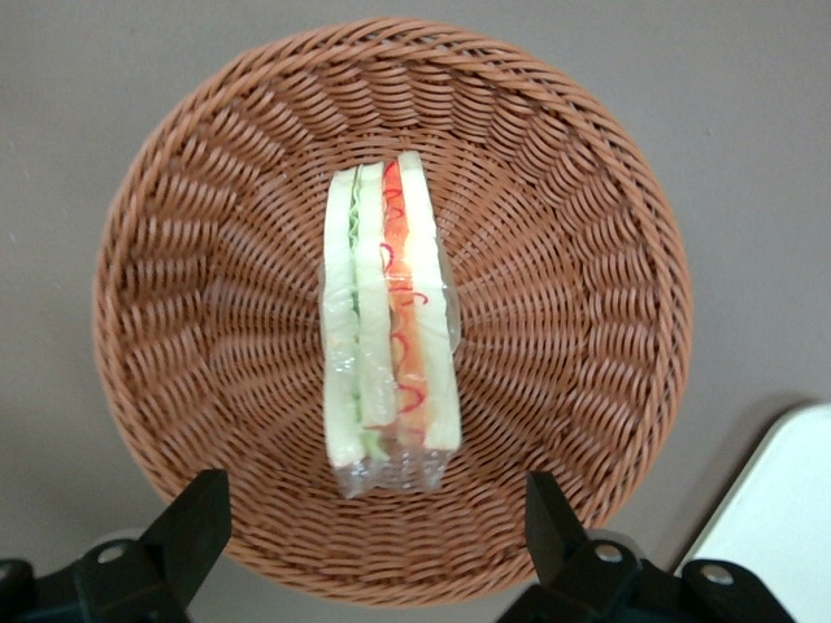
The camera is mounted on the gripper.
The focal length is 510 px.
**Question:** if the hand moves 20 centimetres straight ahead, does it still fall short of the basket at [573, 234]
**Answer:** no

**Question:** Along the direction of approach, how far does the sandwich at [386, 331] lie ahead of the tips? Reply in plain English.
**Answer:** About 3.5 centimetres.

